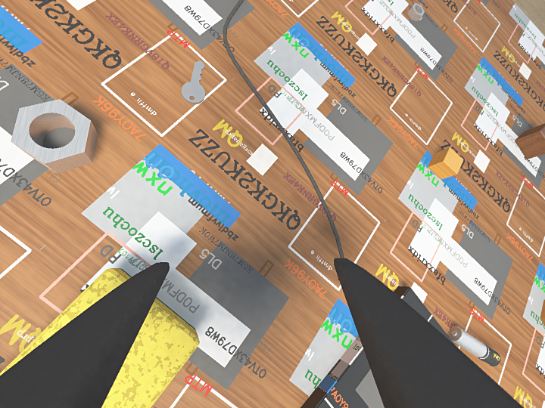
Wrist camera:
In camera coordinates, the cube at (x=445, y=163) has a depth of 287 millimetres.
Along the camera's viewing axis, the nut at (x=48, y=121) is 188 millimetres out.
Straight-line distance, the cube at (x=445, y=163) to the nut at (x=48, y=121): 335 millimetres.
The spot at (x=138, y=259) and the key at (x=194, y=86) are 143 millimetres apart.
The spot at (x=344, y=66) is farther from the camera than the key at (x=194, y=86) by 61 millimetres.
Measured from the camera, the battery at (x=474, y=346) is 258 millimetres away.
